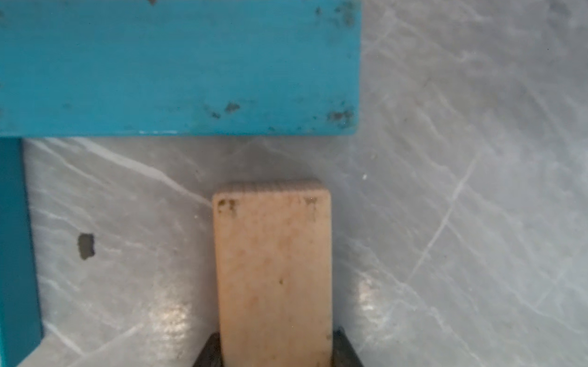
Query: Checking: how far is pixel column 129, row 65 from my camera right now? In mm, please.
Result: 69 mm
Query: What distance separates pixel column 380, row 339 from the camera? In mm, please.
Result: 102 mm
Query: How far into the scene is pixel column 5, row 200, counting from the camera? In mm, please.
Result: 78 mm
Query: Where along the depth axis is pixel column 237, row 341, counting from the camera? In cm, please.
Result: 8 cm
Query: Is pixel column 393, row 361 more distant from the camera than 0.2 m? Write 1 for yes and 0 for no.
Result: 0
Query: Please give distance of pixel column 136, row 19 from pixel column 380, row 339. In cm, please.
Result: 11 cm
